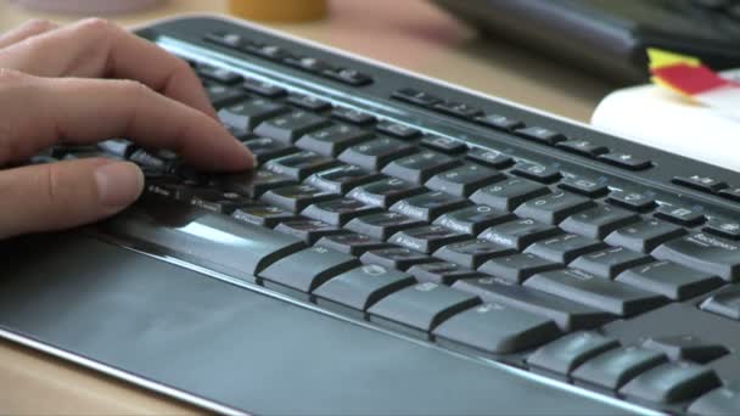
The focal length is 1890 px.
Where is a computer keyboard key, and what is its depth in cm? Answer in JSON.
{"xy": [205, 237], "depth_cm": 69.2}
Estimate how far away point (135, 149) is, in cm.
78.9
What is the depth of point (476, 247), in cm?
68.2
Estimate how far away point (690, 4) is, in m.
0.974
